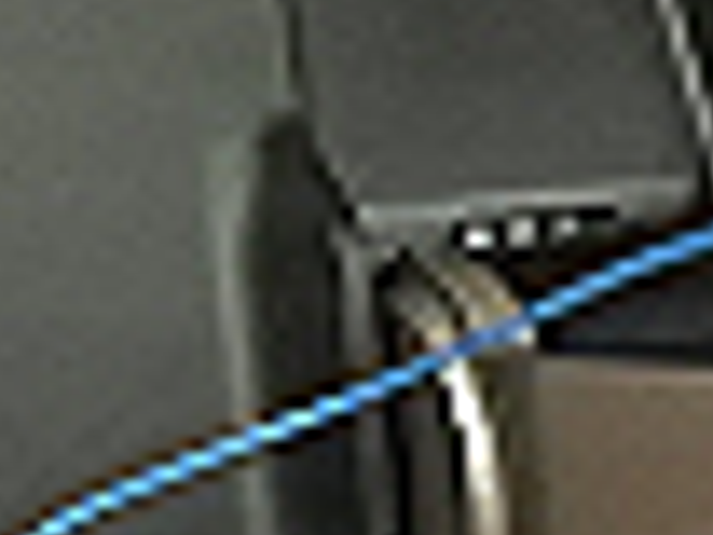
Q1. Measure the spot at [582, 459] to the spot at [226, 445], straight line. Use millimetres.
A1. Somewhere around 107 millimetres.

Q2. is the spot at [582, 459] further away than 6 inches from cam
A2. Yes

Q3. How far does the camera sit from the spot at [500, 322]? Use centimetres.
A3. Around 36 centimetres.

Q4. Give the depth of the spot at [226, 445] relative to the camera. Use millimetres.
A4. It's about 380 millimetres away.

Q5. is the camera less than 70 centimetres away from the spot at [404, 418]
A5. Yes

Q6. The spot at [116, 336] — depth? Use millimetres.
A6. About 394 millimetres.

